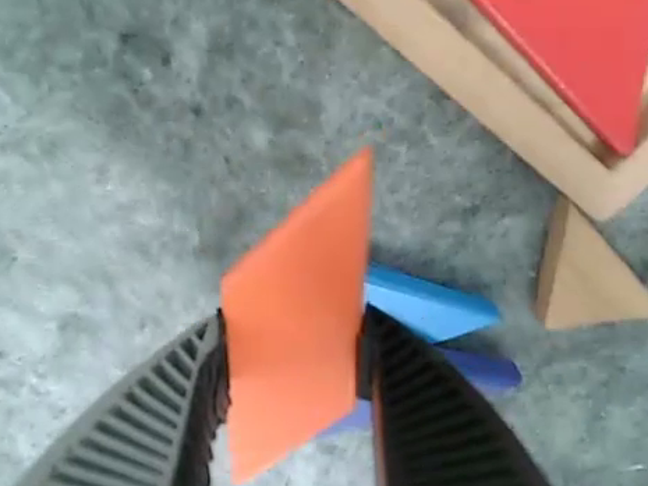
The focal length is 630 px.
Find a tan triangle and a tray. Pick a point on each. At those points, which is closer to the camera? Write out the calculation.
Tan triangle: pixel (583, 281), depth ≈ 15.3 cm
Tray: pixel (450, 49), depth ≈ 12.5 cm
Compare the depths: 12.5 < 15.3
Closer to the camera: tray
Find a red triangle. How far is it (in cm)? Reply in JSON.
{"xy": [548, 0], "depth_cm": 11.8}
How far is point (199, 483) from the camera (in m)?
0.10
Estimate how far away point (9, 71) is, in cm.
13.4
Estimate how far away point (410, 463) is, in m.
0.09
